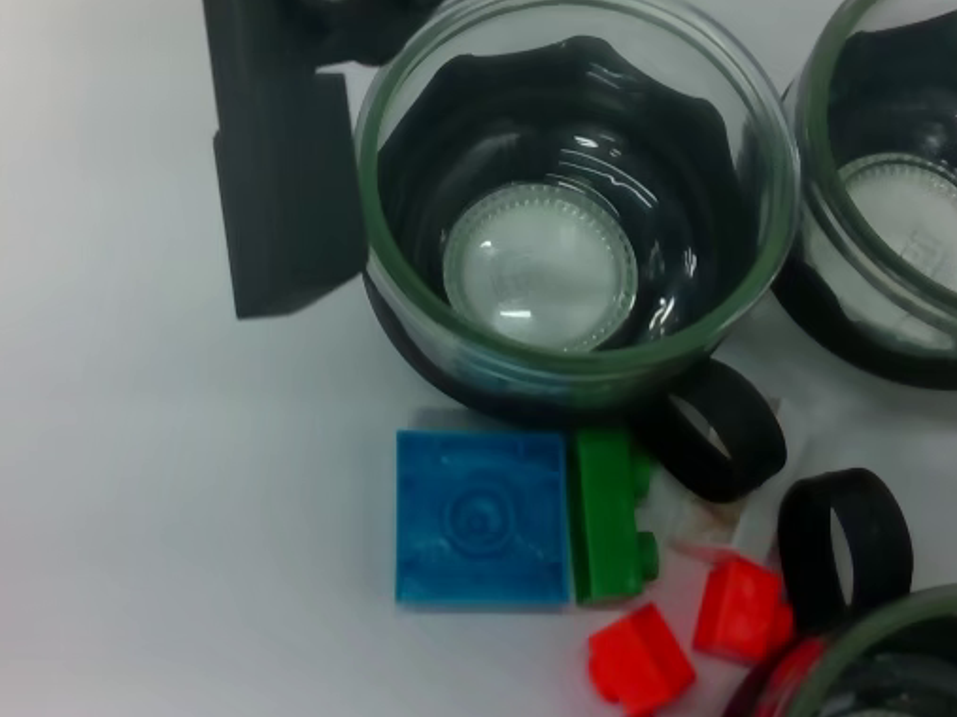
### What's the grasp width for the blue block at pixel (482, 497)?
3.1 centimeters, roughly.

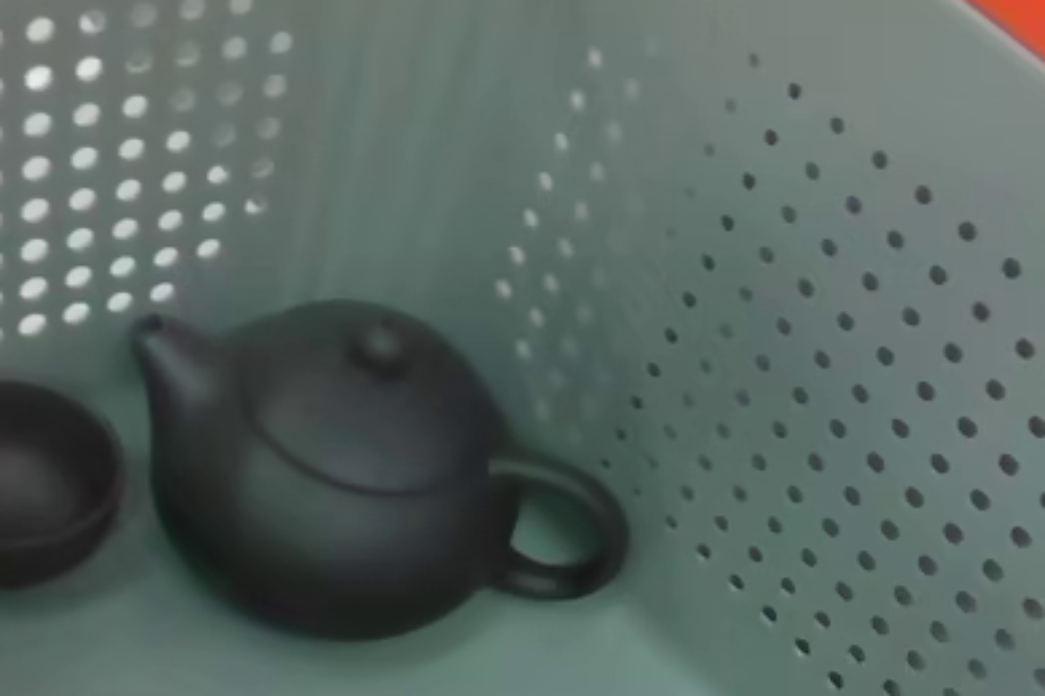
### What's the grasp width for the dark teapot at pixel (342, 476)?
8.3 centimeters, roughly.

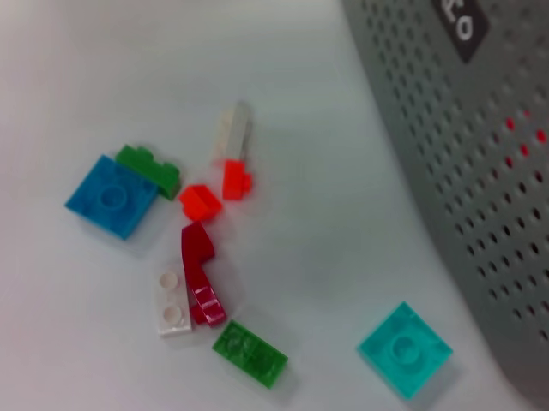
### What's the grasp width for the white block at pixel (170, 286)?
1.5 centimeters, roughly.

